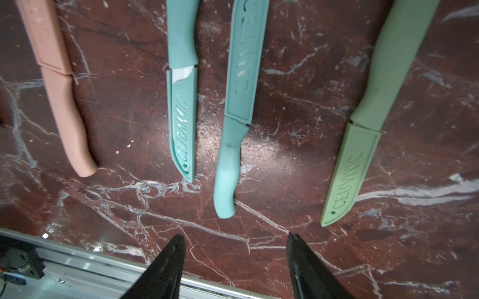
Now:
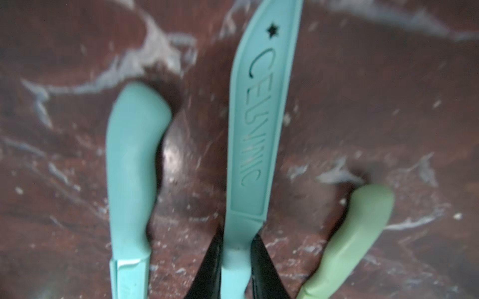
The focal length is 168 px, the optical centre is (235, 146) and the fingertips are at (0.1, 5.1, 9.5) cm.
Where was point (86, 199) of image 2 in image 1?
[149, 7]
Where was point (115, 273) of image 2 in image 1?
[170, 86]
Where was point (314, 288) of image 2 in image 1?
[363, 111]
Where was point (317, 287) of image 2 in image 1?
[368, 107]
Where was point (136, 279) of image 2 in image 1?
[187, 98]
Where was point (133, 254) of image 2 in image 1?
[184, 57]
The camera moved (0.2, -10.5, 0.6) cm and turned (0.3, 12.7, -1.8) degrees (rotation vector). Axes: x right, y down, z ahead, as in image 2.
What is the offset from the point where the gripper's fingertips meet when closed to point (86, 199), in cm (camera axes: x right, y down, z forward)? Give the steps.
Match in image 1: (149, 7)
Lens distortion: small
Without the rotation = (149, 7) rotated by (-0.3, -12.7, 1.8) degrees = (101, -16)
Shift in y = -16 - 199 = -215 px
Pixels from centre = -16 - 146 = -162 px
Depth = (focal length × move down - pixels from centre × move ahead) / shift = (168 × (-10.5) - (-162) × 0.6) / (-215) = (-1764 - (-97.2)) / (-215) = -1666.8 / (-215) = 7.8 cm
Right of the camera = (x - centre x) × depth / focal length = (86 - 235) × 7.8 / 168 = -6.9 cm
Down from the camera = (y - centre y) × depth / focal length = (199 - 146) × 7.8 / 168 = 2.5 cm
From the fingertips = (right, down, depth) - fingertips = (-6.9, 2.5, 7.8) - (0.1, 5.1, 9.5) = (-7.0, -2.6, -1.7) cm
Is that point where the fingertips would close? no
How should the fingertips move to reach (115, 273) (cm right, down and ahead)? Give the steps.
Match in image 1: (170, 86)
Lens distortion: small
Without the rotation = (170, 86) rotated by (-0.3, -12.7, 1.8) degrees = (125, 77)
Shift in y = 77 - 273 = -196 px
Pixels from centre = 77 - 146 = -69 px
Depth = (focal length × move down - pixels from centre × move ahead) / shift = (168 × (-10.5) - (-69) × 0.6) / (-196) = (-1764 - (-41.4)) / (-196) = -1722.6 / (-196) = 8.8 cm
Right of the camera ≈ -6.3 cm
Down from the camera ≈ 6.2 cm
From the fingertips = (right, down, depth) - fingertips = (-6.3, 6.2, 8.8) - (0.1, 5.1, 9.5) = (-6.4, 1.1, -0.7) cm
Is that point where the fingertips would close? no
